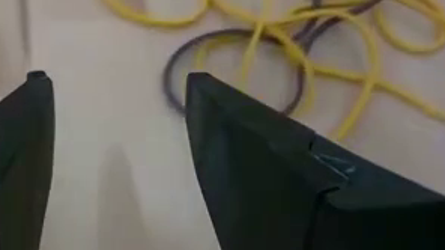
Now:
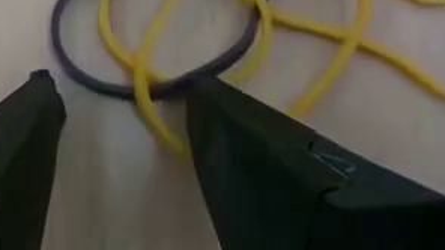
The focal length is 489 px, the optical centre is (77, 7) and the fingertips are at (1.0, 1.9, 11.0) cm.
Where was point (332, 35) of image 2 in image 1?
[355, 78]
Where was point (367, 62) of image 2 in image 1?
[382, 96]
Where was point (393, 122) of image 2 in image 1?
[406, 138]
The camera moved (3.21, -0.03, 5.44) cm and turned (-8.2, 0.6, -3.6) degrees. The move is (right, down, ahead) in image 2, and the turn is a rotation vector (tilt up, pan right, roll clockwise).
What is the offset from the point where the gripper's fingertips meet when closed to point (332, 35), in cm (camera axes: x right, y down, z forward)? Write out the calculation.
In image 1: (355, 78)
Lens distortion: small, but the point shifts too little to triangulate reliably
Depth by eye ≈ 11.8 cm
Right of the camera = (x - centre x) × depth / focal length = (332 - 77) × 11.8 / 489 = 6.2 cm
Down from the camera = (y - centre y) × depth / focal length = (35 - 7) × 11.8 / 489 = 0.7 cm
Offset = (right, down, depth) - fingertips = (6.2, 0.7, 11.8) - (1.0, 1.9, 11.0) = (5.2, -1.2, 0.8) cm
Would closing now pinch that exact spot? no
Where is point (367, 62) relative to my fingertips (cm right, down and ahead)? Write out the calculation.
In image 1: (382, 96)
Lens distortion: small
Without the rotation = (382, 96) rotated by (8.2, -0.6, 3.6) degrees = (366, 43)
Parallax in y = 43 - 62 = -19 px
Pixels from centre = 43 - 7 = 36 px
Depth = (focal length × move down - pixels from centre × move ahead) / parallax = (489 × (-0.03) - 36 × 5.44) / (-19) = (-14.67 - 195.84) / (-19) = -210.51 / (-19) = 11.1 cm
Right of the camera = (x - centre x) × depth / focal length = (367 - 77) × 11.1 / 489 = 6.6 cm
Down from the camera = (y - centre y) × depth / focal length = (62 - 7) × 11.1 / 489 = 1.2 cm
Offset = (right, down, depth) - fingertips = (6.6, 1.2, 11.1) - (1.0, 1.9, 11.0) = (5.6, -0.7, 0.1) cm
Would closing now pinch that exact spot? no
